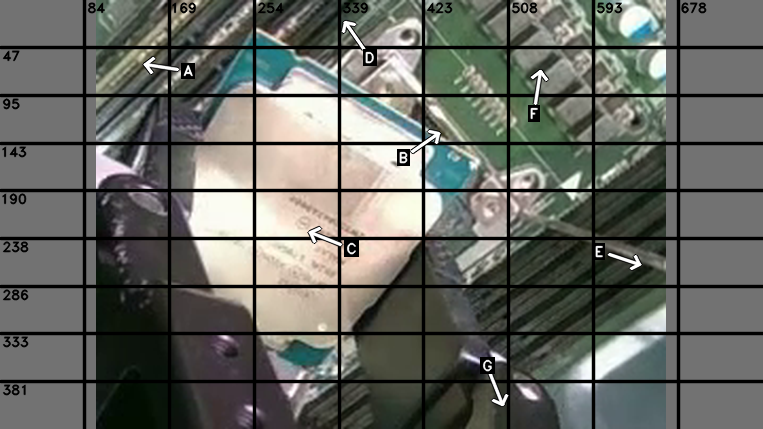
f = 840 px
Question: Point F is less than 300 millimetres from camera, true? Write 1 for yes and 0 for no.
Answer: 1

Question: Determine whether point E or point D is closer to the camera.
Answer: point D

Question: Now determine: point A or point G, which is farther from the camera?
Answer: point A

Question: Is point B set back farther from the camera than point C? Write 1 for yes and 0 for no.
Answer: 1

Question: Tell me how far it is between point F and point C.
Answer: 110 millimetres

